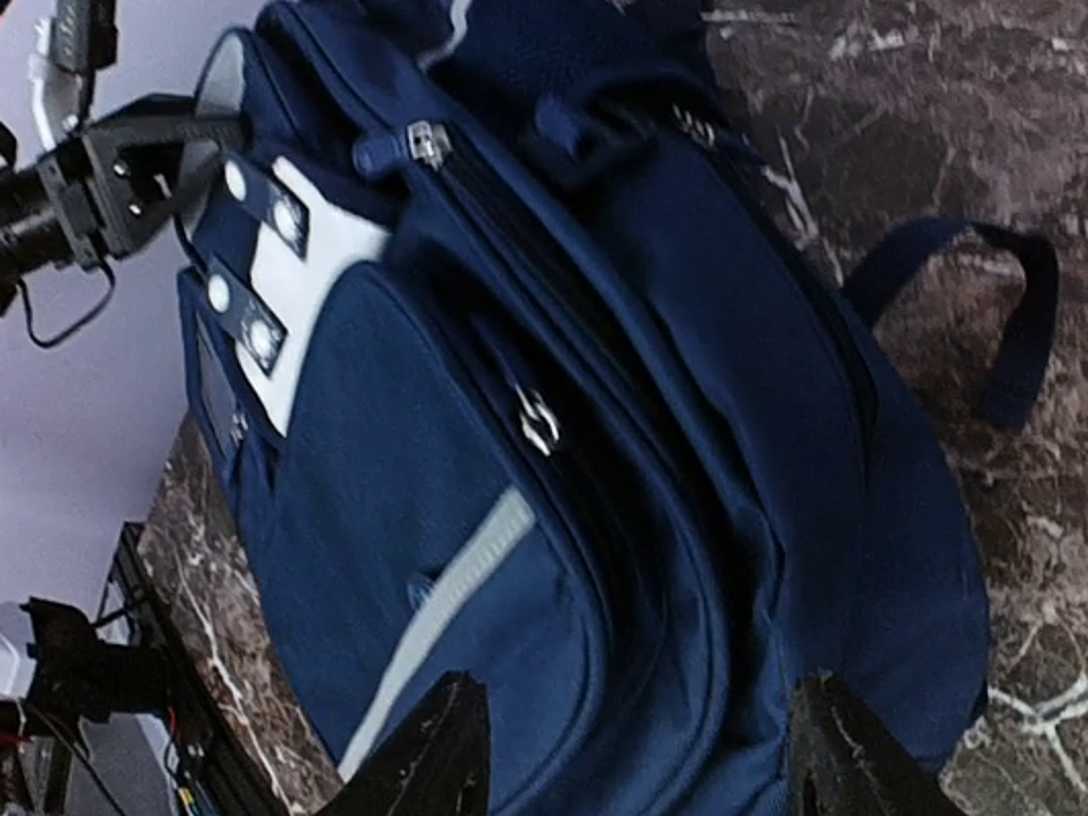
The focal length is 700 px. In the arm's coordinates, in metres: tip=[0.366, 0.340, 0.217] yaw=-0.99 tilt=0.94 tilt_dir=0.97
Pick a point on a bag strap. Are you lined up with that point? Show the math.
Bag strap: pixel (1011, 389)
Spot straight below the gripper: (774, 673)
Gap right in the picture ≈ 0.071 m
Gap up in the picture ≈ 0.098 m
Picture right, in the arm's axes = (cos(yaw), sin(yaw)) = (cos(-0.99), sin(-0.99)) = (0.549, -0.836)
Picture up, in the arm's axes = (-sin(yaw), cos(yaw)) = (0.836, 0.549)
Move = gap right × picture right + gap up × picture up = 0.071 × (0.549, -0.836) + 0.098 × (0.836, 0.549) = (0.121, -0.006) m
New position = tip + move = (0.366, 0.340) + (0.121, -0.006) = (0.487, 0.334) m
Length of the move = √(0.121² + (-0.006)²) = 0.121 m
Lined up (within 0.02 m)? 0.121 ≥ 0.02, so no
